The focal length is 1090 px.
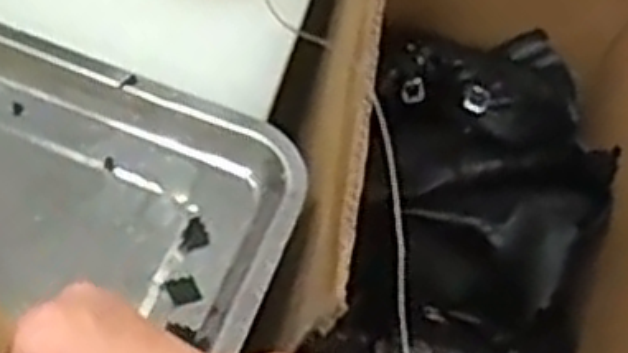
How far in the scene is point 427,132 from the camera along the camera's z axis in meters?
1.033

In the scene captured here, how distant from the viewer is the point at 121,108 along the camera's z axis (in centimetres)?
59.3

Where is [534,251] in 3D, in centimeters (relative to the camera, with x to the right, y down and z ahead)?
(18.5, 6.4, 96.5)

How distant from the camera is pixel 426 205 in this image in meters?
1.017

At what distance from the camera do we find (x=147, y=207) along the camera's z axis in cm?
57.4

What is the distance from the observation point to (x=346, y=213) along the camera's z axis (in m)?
0.540

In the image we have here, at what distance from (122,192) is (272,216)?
0.081m

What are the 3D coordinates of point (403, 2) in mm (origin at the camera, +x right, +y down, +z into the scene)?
(82, -165, 1068)

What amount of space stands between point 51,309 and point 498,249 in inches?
25.49

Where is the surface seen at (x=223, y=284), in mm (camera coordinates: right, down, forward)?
(-47, 55, 558)

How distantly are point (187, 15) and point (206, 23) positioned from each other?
1.4cm

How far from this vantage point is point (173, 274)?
1.831 ft

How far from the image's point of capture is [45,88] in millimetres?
594

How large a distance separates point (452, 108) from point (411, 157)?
5.9cm

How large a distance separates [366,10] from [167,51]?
4.60 inches

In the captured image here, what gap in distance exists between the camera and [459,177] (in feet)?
3.348

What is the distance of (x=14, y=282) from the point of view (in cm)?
53.2
